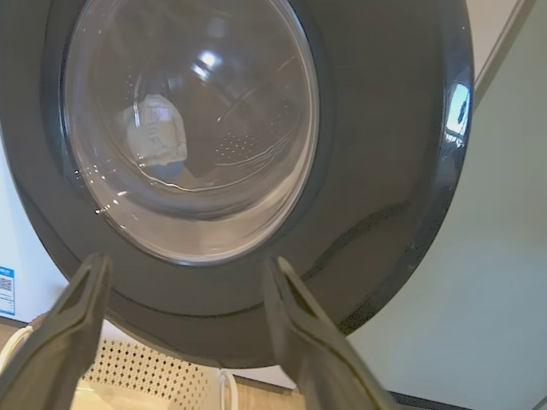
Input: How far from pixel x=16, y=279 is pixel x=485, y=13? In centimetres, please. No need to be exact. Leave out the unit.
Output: 73
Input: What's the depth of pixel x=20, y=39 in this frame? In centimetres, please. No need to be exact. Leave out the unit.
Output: 39
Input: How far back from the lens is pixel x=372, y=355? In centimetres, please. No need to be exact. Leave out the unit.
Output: 71
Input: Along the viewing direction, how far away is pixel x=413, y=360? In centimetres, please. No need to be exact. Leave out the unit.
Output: 72
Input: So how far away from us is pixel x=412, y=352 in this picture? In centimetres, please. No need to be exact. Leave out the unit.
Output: 71
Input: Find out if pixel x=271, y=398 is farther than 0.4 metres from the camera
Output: Yes.
